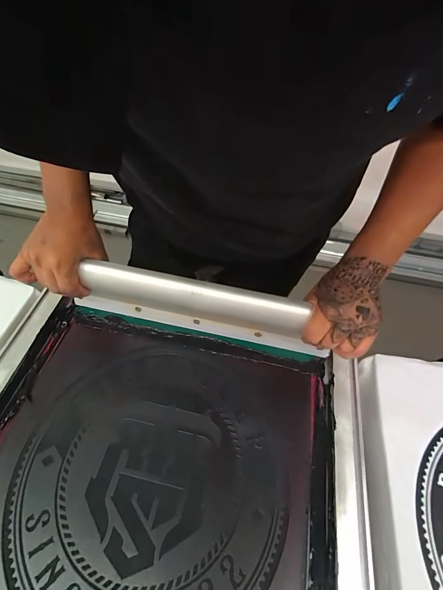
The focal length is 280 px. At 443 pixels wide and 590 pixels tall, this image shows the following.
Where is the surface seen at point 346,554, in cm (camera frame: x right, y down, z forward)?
(13.5, 28.1, 30.1)

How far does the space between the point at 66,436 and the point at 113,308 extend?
0.186 metres

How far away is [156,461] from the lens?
0.366 meters

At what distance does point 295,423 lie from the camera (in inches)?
15.57

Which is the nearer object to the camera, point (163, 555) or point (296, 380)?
point (163, 555)

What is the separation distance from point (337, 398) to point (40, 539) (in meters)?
0.403

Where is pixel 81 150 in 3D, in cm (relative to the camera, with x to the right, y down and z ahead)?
(-10.5, -10.9, 21.0)

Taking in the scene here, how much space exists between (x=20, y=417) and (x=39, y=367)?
72 mm

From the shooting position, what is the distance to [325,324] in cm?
32.9

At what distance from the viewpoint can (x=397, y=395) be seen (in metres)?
0.434

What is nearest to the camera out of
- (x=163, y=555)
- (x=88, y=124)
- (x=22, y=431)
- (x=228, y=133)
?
(x=88, y=124)

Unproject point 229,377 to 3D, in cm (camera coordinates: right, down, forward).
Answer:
(1.3, 12.8, 43.1)

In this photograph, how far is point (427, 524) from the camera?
0.339 m

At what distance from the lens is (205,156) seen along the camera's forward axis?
257mm

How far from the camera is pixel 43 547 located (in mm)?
310

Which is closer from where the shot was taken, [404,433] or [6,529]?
[6,529]

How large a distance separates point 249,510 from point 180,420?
139mm

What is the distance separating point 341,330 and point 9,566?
0.455 meters

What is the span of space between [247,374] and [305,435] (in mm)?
116

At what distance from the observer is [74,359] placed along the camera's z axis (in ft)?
1.447

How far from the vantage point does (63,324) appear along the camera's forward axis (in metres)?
0.460

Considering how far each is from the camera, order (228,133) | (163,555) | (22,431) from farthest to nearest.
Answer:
(22,431) > (163,555) > (228,133)
